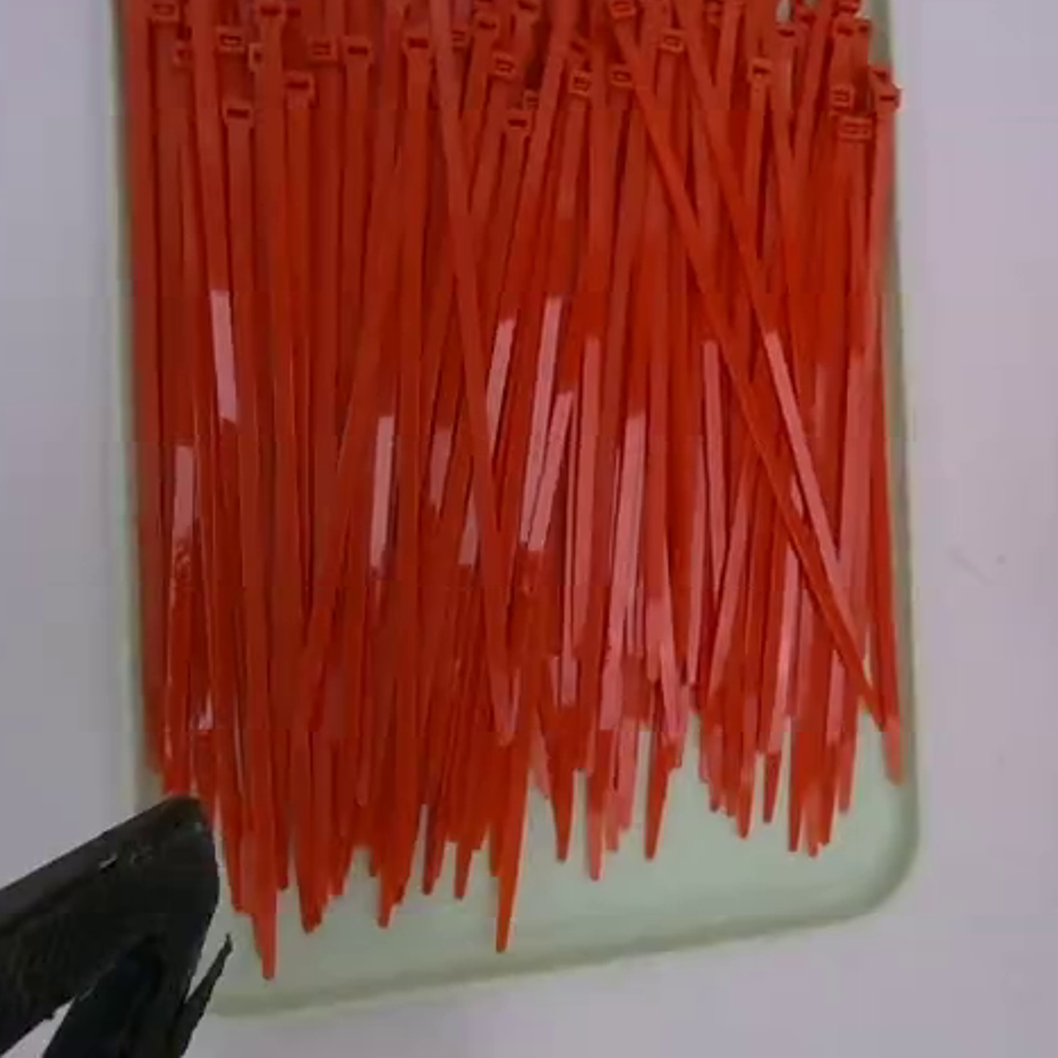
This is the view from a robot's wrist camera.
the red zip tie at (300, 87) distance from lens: 27.1 cm
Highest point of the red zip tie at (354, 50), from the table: 1.6 cm
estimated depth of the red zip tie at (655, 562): 30.5 cm
